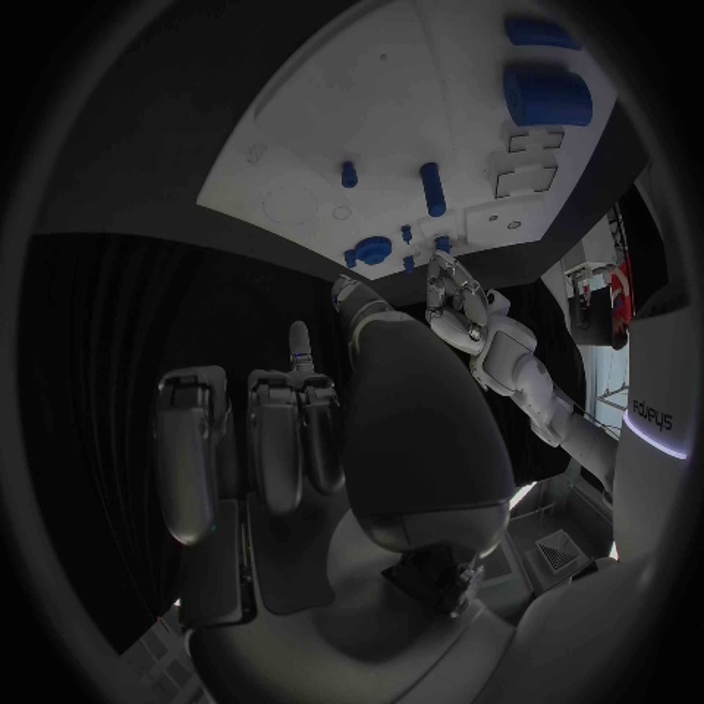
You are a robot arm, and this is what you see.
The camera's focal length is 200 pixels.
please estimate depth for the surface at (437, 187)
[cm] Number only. 13.3
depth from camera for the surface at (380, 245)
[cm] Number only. 28.2
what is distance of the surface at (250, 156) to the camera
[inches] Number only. 4.7
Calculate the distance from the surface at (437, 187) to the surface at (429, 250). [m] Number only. 0.212
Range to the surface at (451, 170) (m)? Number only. 0.137
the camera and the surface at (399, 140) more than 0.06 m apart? yes
